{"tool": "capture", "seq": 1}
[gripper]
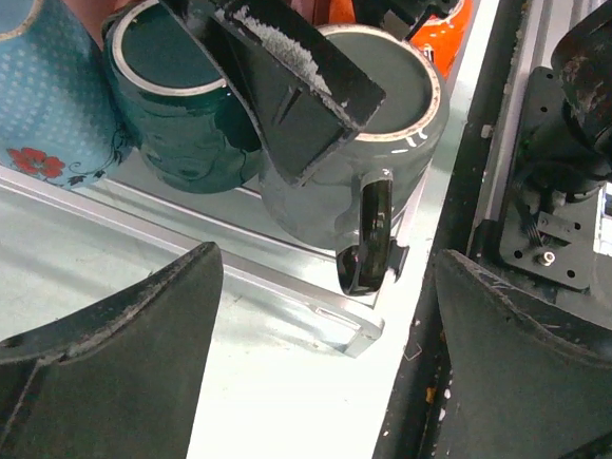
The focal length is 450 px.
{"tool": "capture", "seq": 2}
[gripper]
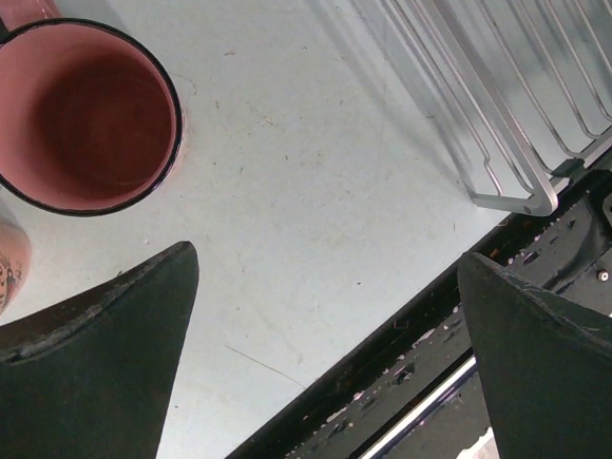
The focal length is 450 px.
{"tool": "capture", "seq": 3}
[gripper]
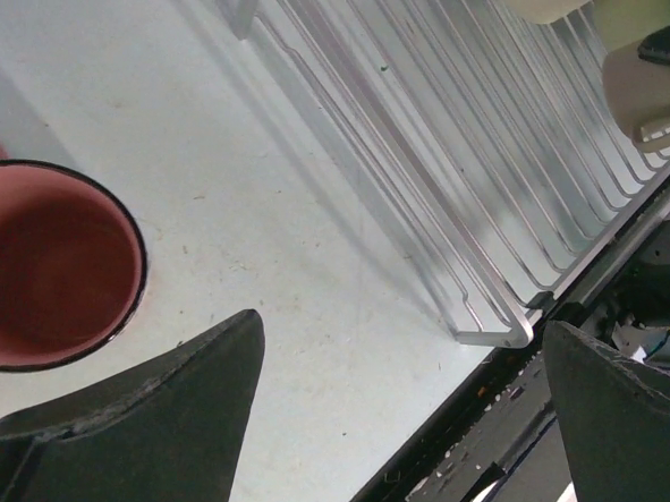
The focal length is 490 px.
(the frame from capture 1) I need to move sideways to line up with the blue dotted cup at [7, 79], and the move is 5.7 in left.
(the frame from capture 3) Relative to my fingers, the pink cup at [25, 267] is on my left.
